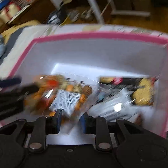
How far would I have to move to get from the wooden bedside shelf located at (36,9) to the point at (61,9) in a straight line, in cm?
23.6 centimeters
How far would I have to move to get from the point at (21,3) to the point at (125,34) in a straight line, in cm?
115.0 centimeters
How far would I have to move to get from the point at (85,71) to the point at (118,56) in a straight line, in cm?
10.2 centimeters
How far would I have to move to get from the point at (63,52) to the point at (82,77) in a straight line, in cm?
7.5 centimeters
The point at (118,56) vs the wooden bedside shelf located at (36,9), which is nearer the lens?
The point at (118,56)
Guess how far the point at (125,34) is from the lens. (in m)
0.156 meters
